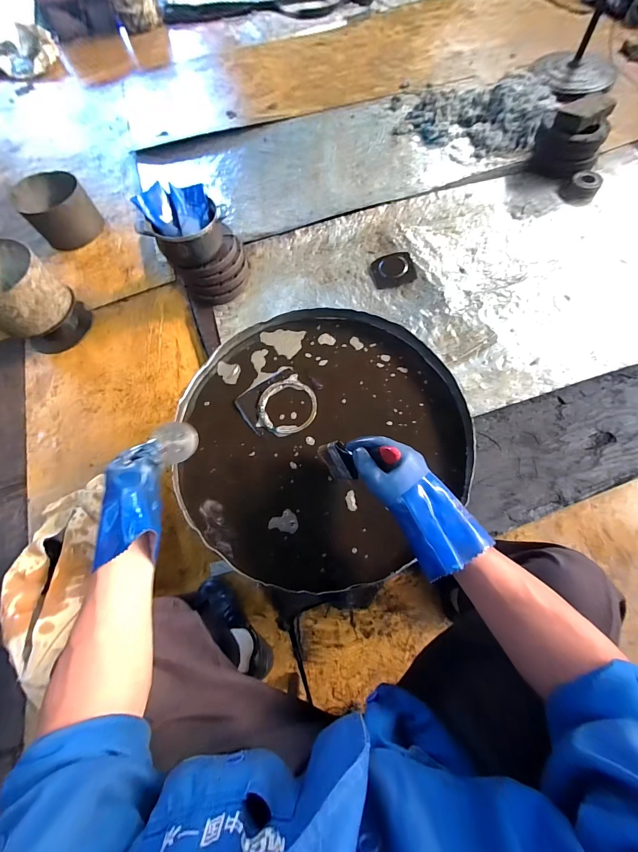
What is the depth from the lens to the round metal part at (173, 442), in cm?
54.0
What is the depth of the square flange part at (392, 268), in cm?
129.0
